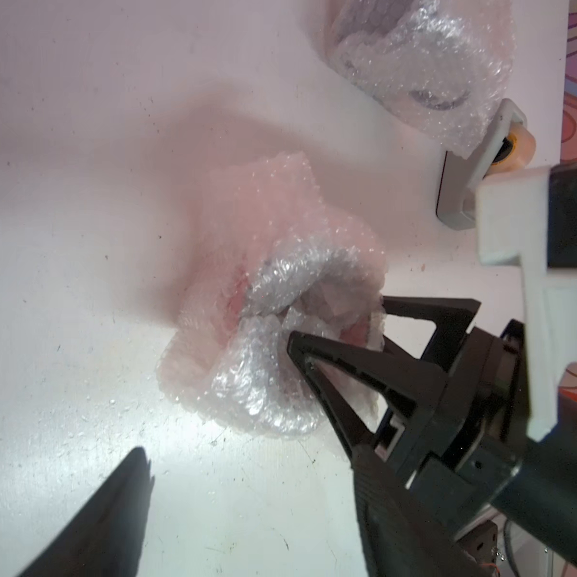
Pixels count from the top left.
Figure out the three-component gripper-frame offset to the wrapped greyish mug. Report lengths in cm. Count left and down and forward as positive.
(-12.0, -11.6, +19.9)
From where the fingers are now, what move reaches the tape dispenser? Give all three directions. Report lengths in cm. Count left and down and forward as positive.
(-21.5, -1.0, +27.1)
